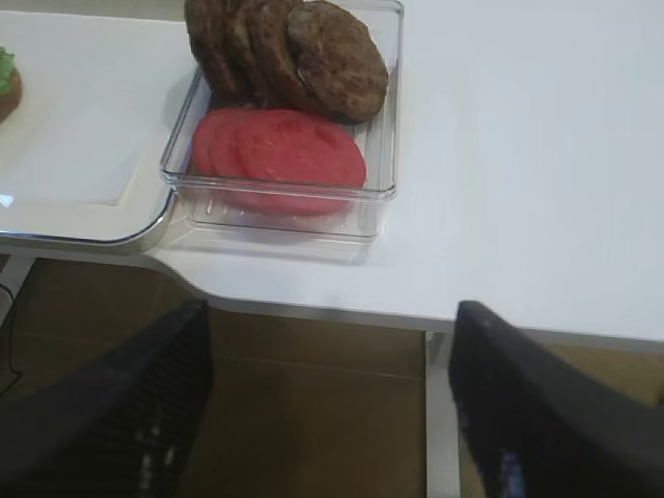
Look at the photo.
Give the pixel coordinates of the patty box. If it isn't there, say 'null'.
Answer:
(x=280, y=223)
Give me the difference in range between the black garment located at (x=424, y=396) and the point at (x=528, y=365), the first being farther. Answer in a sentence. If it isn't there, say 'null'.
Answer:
null
